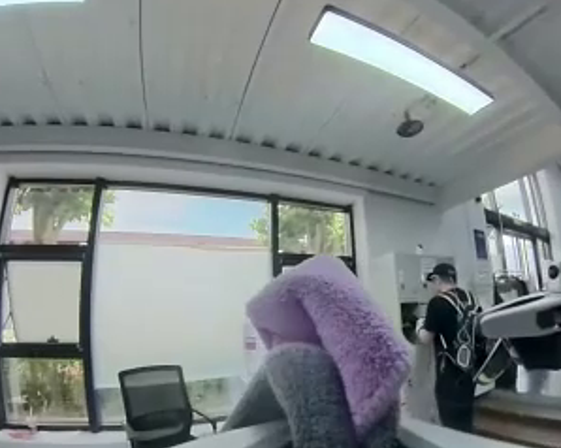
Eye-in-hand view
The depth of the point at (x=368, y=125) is 2.48 m.
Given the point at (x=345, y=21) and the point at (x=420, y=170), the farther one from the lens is the point at (x=420, y=170).
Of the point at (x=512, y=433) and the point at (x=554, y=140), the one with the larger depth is the point at (x=554, y=140).
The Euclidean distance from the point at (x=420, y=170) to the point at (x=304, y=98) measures 1.78 m.
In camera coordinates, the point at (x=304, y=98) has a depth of 2.22 m.
